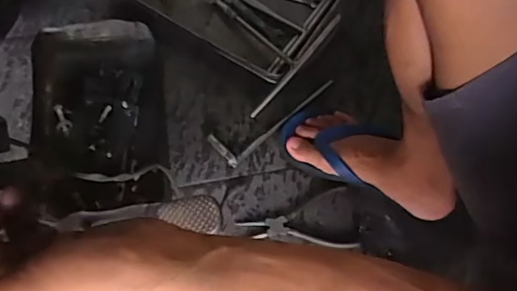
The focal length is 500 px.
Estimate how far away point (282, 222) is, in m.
0.690
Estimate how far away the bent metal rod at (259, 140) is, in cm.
75.4
